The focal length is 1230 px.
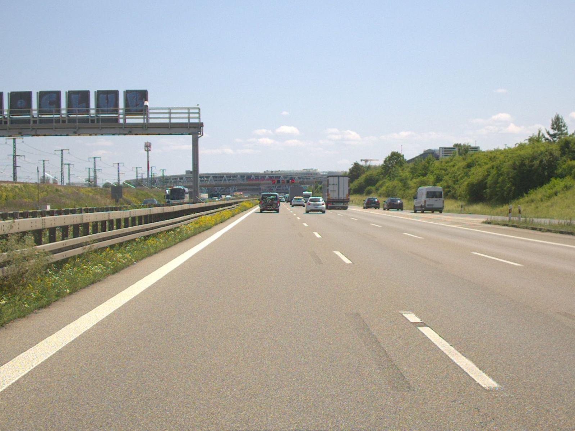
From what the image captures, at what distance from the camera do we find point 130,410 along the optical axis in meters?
8.75

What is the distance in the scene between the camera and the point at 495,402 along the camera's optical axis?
361 inches

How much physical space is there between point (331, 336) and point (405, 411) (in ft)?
15.1

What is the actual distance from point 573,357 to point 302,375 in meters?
2.90

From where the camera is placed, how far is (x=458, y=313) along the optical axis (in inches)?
626

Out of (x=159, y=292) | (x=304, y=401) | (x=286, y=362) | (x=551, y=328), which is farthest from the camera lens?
(x=159, y=292)

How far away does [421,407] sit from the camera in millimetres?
8915

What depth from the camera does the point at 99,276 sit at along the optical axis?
2039 cm

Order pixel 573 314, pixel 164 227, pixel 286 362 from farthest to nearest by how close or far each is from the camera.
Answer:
pixel 164 227
pixel 573 314
pixel 286 362

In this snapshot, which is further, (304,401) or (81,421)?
(304,401)

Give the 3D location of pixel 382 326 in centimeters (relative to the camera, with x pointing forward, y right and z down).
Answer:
(1428, 110, 128)

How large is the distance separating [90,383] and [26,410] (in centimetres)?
120

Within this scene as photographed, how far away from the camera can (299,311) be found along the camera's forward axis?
16171 mm

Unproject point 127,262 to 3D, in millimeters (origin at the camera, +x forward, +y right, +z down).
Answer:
(23720, -3082, 907)

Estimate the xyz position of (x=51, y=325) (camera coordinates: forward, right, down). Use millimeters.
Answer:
(14205, -2726, 1261)

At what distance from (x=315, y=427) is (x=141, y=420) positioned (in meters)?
1.22

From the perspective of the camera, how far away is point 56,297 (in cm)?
1651

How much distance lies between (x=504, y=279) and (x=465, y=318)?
736 centimetres

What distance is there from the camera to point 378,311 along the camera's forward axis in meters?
16.1

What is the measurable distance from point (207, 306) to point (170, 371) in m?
6.31

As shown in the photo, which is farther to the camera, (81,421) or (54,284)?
(54,284)

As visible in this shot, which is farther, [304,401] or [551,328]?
[551,328]

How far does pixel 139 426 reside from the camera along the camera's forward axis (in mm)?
8055
